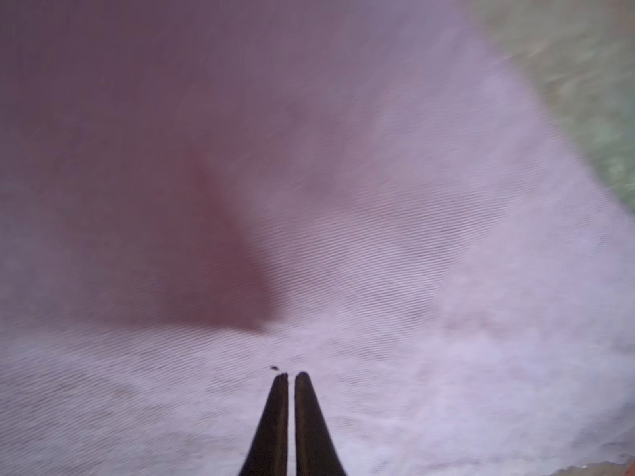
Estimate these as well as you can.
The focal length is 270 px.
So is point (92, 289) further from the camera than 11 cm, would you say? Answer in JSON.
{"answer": false}
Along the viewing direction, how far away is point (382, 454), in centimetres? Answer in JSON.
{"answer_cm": 17.4}
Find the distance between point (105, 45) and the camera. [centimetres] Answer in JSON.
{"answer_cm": 6.4}
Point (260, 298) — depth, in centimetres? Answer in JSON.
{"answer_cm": 10.6}
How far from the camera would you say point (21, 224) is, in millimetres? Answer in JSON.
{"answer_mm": 67}
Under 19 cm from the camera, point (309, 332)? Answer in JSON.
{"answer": true}
